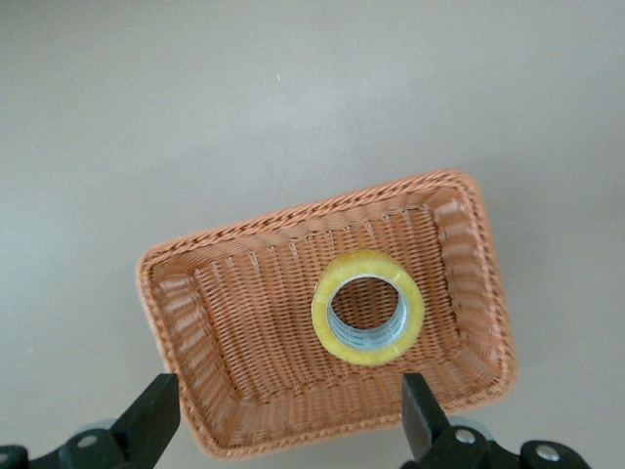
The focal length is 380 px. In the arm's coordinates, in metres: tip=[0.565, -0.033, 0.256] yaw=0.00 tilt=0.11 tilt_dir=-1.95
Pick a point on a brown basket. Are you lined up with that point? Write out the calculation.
Brown basket: at (227, 290)
Spot straight below the gripper: (315, 251)
Gap right in the image ~ -0.100 m
Gap up in the image ~ -0.043 m
Image right, in the arm's axes = (cos(yaw), sin(yaw)) = (cos(0.00), sin(0.00)) = (1.000, 0.000)
Image up, in the arm's axes = (-sin(yaw), cos(yaw)) = (0.000, 1.000)
Move = gap right * image right + gap up * image up = -0.100 * (1.000, 0.000) + (-0.043) * (0.000, 1.000) = (-0.100, -0.043) m
New position = tip + move = (0.565, -0.033) + (-0.100, -0.043) = (0.465, -0.076) m
Distance to move = sqrt((-0.100)**2 + (-0.043)**2) = 0.109 m
Lined up (within 0.02 m)? 0.109 >= 0.02, so no
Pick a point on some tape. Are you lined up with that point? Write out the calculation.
Tape: at (381, 344)
Spot straight below the gripper: (315, 251)
Gap right in the image ~ 0.067 m
Gap up in the image ~ -0.084 m
Image right, in the arm's axes = (cos(yaw), sin(yaw)) = (cos(0.00), sin(0.00)) = (1.000, 0.000)
Image up, in the arm's axes = (-sin(yaw), cos(yaw)) = (0.000, 1.000)
Move = gap right * image right + gap up * image up = 0.067 * (1.000, 0.000) + (-0.084) * (0.000, 1.000) = (0.067, -0.084) m
New position = tip + move = (0.565, -0.033) + (0.067, -0.084) = (0.632, -0.117) m
Distance to move = sqrt(0.067**2 + (-0.084)**2) = 0.107 m
Lined up (within 0.02 m)? 0.107 >= 0.02, so no
